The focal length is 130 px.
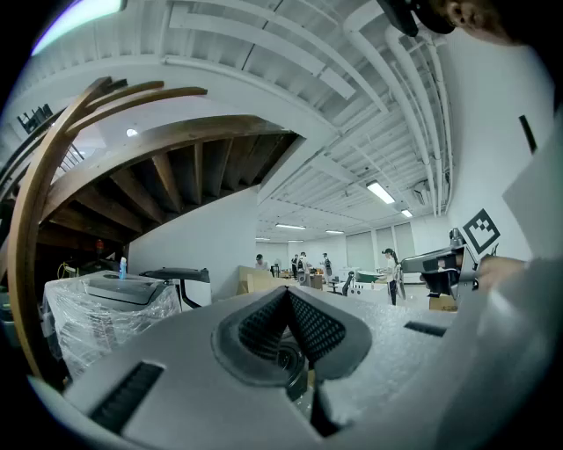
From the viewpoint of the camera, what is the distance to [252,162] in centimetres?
150.2

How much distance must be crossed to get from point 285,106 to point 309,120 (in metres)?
0.24

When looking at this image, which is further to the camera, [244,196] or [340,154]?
[244,196]

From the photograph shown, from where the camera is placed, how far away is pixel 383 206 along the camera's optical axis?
3.30 metres

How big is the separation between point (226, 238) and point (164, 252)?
2.759 ft

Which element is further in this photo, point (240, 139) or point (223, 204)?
point (223, 204)

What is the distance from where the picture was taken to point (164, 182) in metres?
0.78

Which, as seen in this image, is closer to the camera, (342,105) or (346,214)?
(342,105)

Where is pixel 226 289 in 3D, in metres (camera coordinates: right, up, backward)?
(-0.793, -0.938, -1.649)

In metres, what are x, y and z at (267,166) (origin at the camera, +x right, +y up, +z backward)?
(-0.227, 0.819, -1.837)

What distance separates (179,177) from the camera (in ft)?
3.24

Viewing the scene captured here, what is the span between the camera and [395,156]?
1.49 metres

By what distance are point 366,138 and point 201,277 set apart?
95.51 inches

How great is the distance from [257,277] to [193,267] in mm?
873

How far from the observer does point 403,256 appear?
13.579 ft

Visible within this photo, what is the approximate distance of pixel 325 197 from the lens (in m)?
2.87

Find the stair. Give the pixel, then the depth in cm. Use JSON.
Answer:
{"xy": [175, 154], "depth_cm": 72.2}

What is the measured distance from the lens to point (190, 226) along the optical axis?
60.60 inches
